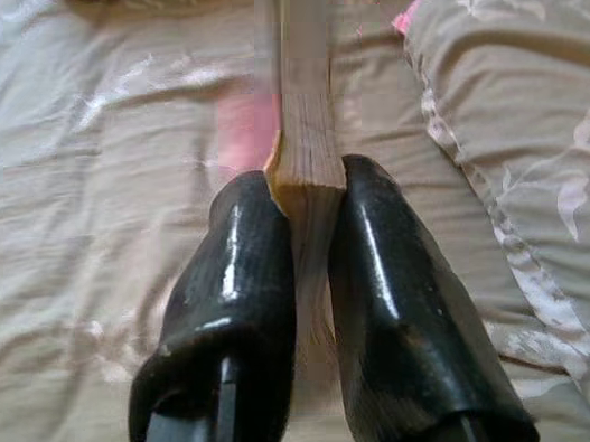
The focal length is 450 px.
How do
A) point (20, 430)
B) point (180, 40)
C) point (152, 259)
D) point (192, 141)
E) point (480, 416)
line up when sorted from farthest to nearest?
point (180, 40), point (192, 141), point (152, 259), point (20, 430), point (480, 416)

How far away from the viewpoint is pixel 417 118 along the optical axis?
0.515 metres

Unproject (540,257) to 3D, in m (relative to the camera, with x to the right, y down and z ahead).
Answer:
(0.186, 0.028, 0.339)

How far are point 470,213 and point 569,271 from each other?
0.127m

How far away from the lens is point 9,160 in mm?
539

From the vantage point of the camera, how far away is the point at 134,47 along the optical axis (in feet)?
2.133

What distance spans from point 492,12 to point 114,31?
54.0 cm

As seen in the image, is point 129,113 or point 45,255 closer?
point 45,255

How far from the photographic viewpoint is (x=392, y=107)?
1.741ft

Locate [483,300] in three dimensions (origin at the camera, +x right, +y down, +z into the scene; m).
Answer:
(0.157, 0.067, 0.372)

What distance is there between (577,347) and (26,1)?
0.934 metres

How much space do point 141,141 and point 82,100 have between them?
0.435 ft

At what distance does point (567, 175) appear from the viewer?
1.110ft

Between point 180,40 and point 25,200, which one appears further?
point 180,40

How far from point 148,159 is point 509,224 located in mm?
392

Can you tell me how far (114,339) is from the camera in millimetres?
386

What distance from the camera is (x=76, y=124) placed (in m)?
0.567

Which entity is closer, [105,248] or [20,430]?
[20,430]

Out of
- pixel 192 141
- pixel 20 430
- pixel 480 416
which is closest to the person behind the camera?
pixel 480 416

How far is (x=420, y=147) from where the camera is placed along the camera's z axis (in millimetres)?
489

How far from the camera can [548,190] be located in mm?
343

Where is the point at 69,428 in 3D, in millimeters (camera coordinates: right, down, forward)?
(-179, 164, 348)

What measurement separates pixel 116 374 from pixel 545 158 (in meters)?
0.393
